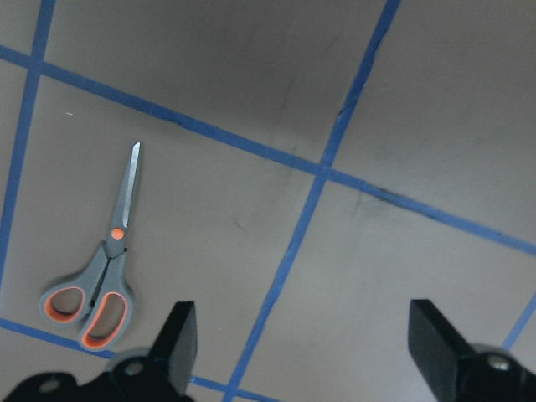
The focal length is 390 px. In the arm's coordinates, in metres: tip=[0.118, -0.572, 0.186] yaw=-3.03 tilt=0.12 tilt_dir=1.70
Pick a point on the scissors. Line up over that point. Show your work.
Scissors: pixel (99, 292)
Where the gripper would land: (283, 221)
Offset right in the image: about -0.166 m
Offset up in the image: about -0.065 m
Image right, in the arm's axes = (cos(yaw), sin(yaw)) = (cos(-3.03), sin(-3.03)) = (-0.994, -0.111)
Image up, in the arm's axes = (-sin(yaw), cos(yaw)) = (0.111, -0.994)
Move = offset right * image right + offset up * image up = -0.166 * (-0.994, -0.111) + (-0.065) * (0.111, -0.994) = (0.158, 0.083) m
Target = tip + move = (0.118, -0.572) + (0.158, 0.083) = (0.276, -0.489) m
Length of the move = sqrt(0.158^2 + 0.083^2) = 0.178 m
Lined up before the move (within 0.02 m)? 0.178 >= 0.02, so no
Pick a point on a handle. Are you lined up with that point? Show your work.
Handle: pixel (106, 324)
Where the gripper would land: (283, 221)
Offset right in the image: about -0.165 m
Offset up in the image: about -0.099 m
Image right, in the arm's axes = (cos(yaw), sin(yaw)) = (cos(-3.03), sin(-3.03)) = (-0.994, -0.111)
Image up, in the arm's axes = (-sin(yaw), cos(yaw)) = (0.111, -0.994)
Move = offset right * image right + offset up * image up = -0.165 * (-0.994, -0.111) + (-0.099) * (0.111, -0.994) = (0.153, 0.117) m
Target = tip + move = (0.118, -0.572) + (0.153, 0.117) = (0.271, -0.455) m
Length of the move = sqrt(0.153^2 + 0.117^2) = 0.193 m
Lined up (within 0.02 m)? 0.193 >= 0.02, so no
